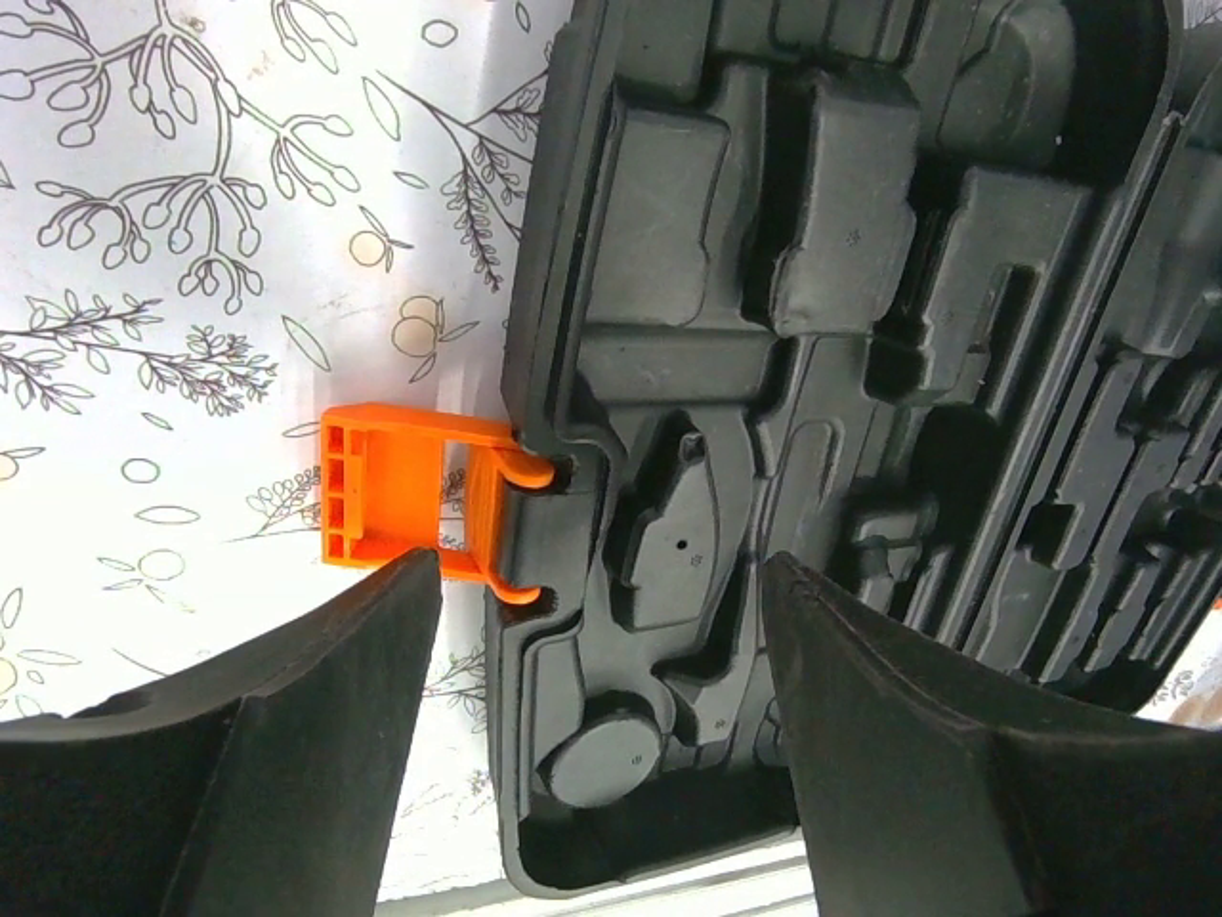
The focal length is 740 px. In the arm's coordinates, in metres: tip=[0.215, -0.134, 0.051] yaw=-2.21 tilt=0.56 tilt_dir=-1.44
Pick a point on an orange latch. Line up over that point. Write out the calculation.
Orange latch: at (384, 453)
Where the gripper would land: (580, 539)
Offset right in the image ≈ -0.034 m
Offset up in the image ≈ 0.014 m
Image right, in the arm's axes = (cos(yaw), sin(yaw)) = (cos(-2.21), sin(-2.21)) = (-0.597, -0.803)
Image up, in the arm's axes = (-sin(yaw), cos(yaw)) = (0.803, -0.597)
Move = offset right × image right + offset up × image up = -0.034 × (-0.597, -0.803) + 0.014 × (0.803, -0.597) = (0.032, 0.019) m
Target = tip + move = (0.215, -0.134) + (0.032, 0.019) = (0.247, -0.115) m
Distance to move = √(0.032² + 0.019²) = 0.037 m
Lined up before the move (within 0.02 m)? 0.037 ≥ 0.02, so no
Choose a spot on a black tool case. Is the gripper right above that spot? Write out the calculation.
Black tool case: at (867, 295)
Where the gripper would land: (580, 539)
Offset right in the image ≈ 0.072 m
Offset up in the image ≈ 0.042 m
Image right, in the arm's axes = (cos(yaw), sin(yaw)) = (cos(-2.21), sin(-2.21)) = (-0.597, -0.803)
Image up, in the arm's axes = (-sin(yaw), cos(yaw)) = (0.803, -0.597)
Move = offset right × image right + offset up × image up = 0.072 × (-0.597, -0.803) + 0.042 × (0.803, -0.597) = (-0.009, -0.083) m
Target = tip + move = (0.215, -0.134) + (-0.009, -0.083) = (0.206, -0.217) m
Distance to move = √((-0.009)² + (-0.083)²) = 0.083 m
Lined up (within 0.02 m)? 0.083 ≥ 0.02, so no
